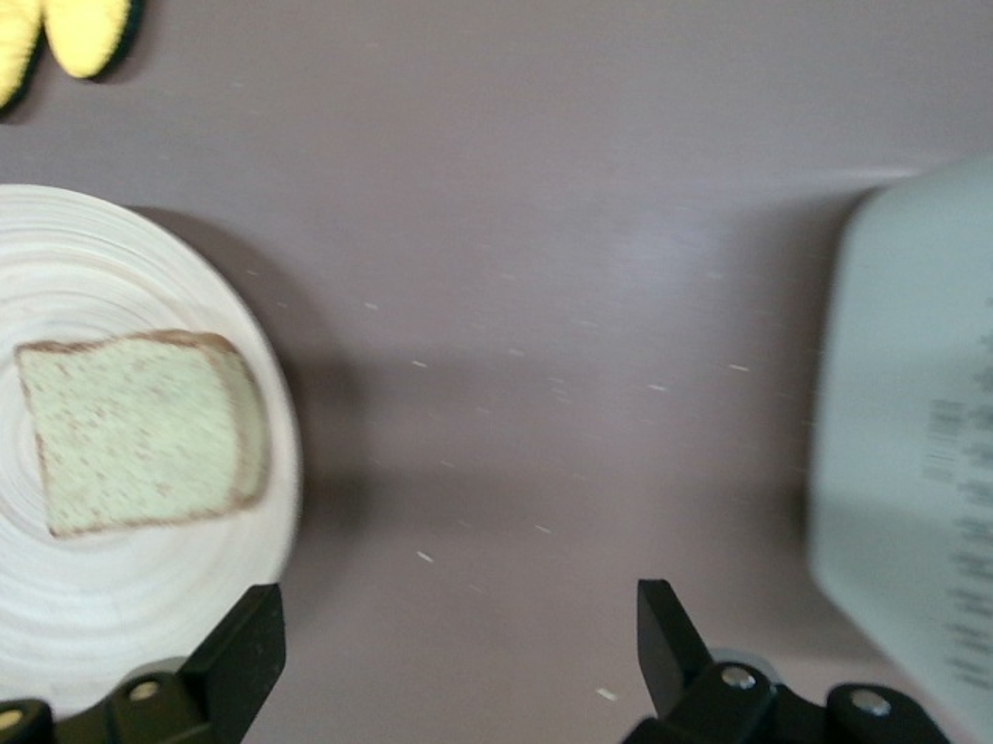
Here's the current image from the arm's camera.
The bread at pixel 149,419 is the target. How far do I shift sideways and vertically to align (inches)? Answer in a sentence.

Centering the claw on the bread at pixel 149,419 means moving it 7.5 inches left and 0.5 inches up.

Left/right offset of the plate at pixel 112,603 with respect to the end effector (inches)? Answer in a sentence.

Seen from the wrist camera, the plate at pixel 112,603 is offset from the fingertips by 9.0 inches left.

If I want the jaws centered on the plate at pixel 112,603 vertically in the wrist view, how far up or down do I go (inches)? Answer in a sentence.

On the wrist cam picture, the plate at pixel 112,603 is away from where the fingers aim, vertically, by 4.2 inches down.

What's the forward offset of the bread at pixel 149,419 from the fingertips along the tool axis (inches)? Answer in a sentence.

Moving straight along its axis, the tool tip reaches the level of the bread at pixel 149,419 after 7.2 inches.

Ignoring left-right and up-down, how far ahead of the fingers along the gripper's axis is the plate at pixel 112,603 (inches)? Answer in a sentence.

The fingertips would draw even with the plate at pixel 112,603 after a forward move of 7.7 inches.

